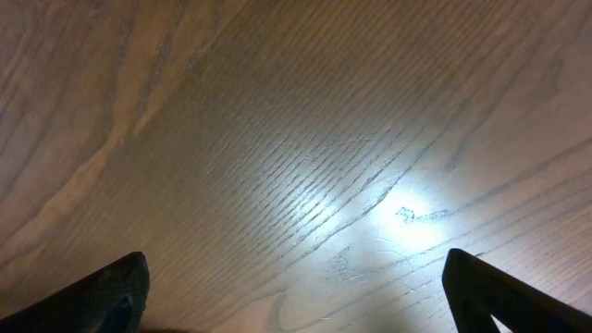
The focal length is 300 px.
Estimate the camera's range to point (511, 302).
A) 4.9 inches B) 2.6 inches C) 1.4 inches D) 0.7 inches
B
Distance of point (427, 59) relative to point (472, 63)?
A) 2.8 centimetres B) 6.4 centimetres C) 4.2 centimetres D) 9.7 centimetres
A
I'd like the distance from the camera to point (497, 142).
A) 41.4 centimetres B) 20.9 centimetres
B
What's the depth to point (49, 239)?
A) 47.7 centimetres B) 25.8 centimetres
B
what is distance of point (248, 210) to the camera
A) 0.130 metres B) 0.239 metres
B
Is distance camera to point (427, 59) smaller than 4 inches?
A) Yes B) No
B
